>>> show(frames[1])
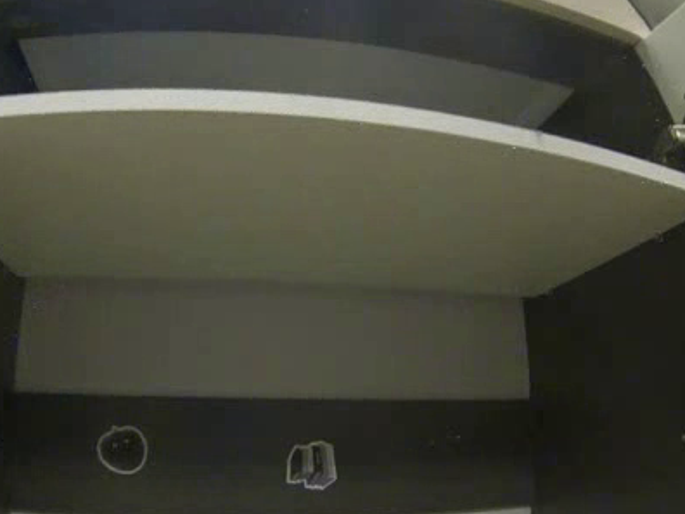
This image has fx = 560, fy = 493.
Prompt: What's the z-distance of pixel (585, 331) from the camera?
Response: It's roughly 43.0 centimeters from the lens.

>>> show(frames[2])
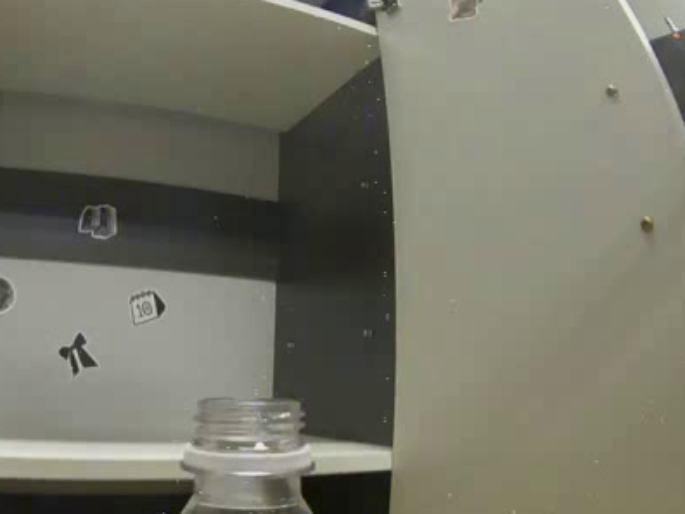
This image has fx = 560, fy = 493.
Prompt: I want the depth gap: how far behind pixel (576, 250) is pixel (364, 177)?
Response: Pixel (364, 177) sits 21.8 centimeters further back.

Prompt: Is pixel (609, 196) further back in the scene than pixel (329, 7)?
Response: no

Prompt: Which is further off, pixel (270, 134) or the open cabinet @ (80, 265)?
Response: Farther: pixel (270, 134)

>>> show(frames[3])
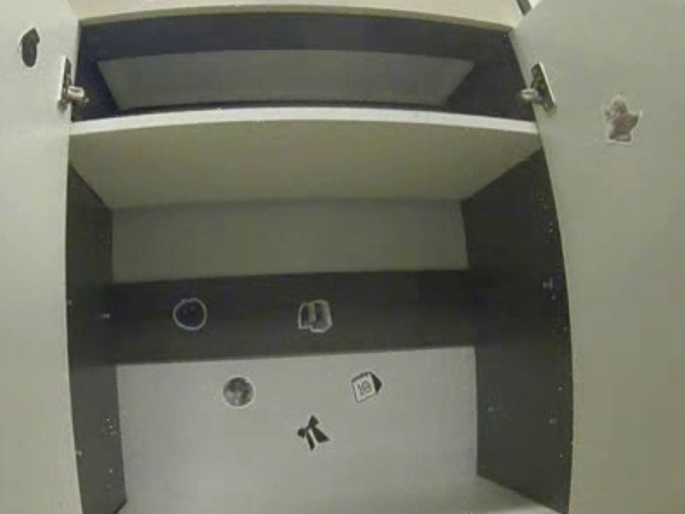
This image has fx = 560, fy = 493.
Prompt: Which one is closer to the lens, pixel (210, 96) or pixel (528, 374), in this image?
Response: The nearer one is pixel (528, 374).

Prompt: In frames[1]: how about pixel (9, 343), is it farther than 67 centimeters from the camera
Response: no

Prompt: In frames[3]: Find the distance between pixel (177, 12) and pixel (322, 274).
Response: Roughly 39.7 centimeters in a straight line.

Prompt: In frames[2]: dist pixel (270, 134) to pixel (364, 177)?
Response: roughly 24.4 centimeters

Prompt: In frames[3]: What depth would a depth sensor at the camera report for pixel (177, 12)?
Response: Roughly 48.3 centimeters.

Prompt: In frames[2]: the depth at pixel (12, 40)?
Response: The depth is 44.5 centimeters.

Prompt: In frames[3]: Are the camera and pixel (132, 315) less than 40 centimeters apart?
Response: no

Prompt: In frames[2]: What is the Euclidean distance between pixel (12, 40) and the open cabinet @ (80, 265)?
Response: Estimated: 28.6 centimeters.

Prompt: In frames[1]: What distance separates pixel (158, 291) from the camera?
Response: It's about 44.4 centimeters away.

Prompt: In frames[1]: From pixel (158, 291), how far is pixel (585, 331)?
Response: The distance is about 36.0 centimeters.

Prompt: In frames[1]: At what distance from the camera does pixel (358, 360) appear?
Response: I'd say 46.0 centimeters.

